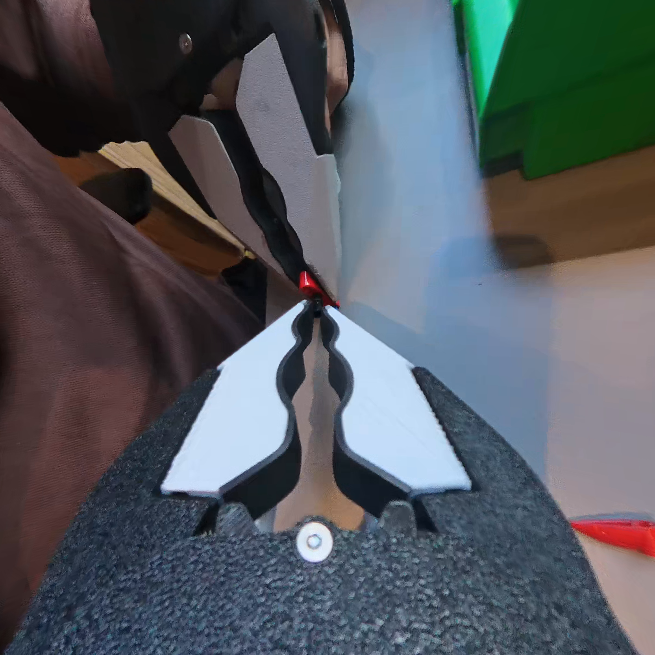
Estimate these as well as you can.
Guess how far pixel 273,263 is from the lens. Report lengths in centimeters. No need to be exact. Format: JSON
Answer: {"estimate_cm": 15}
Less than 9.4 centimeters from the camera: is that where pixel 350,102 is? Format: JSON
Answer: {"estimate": false}
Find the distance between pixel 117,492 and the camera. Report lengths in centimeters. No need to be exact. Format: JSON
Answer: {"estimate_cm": 6}
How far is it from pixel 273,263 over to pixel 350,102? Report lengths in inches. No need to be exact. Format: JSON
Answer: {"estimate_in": 5}
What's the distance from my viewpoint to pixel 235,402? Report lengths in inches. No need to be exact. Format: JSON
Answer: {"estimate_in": 3}
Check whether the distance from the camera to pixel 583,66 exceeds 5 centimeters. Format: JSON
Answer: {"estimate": true}
